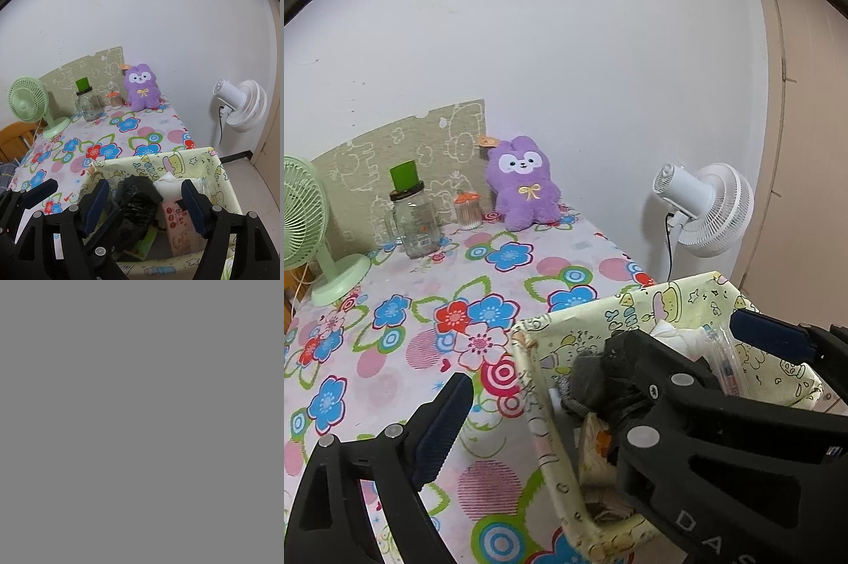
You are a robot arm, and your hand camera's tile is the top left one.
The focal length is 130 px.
Query: I'm wondering how far the black crumpled bag at pixel [137, 205] is from the cartoon-print basket at pixel [189, 159].
Result: It's about 9.9 centimetres.
Query: Estimate the distance that separates the floral tablecloth at pixel [124, 129] and the surface at [69, 56].
Result: They're about 47.0 centimetres apart.
Query: If you measured from the camera, how much farther would the surface at [159, 70] be than the cartoon-print basket at pixel [189, 159]?
Result: Around 38.1 centimetres, I think.
Query: Which is further off, the floral tablecloth at pixel [124, 129] or the black crumpled bag at pixel [137, 205]?
Result: The farther one is the floral tablecloth.
Query: I need the actual distance from the surface at [79, 62] to the surface at [192, 93], not the on-screen one.
Result: Looks like 59.3 centimetres.
Query: Depth reading at the surface at [69, 56]?
Result: Roughly 47.6 centimetres from the viewpoint.
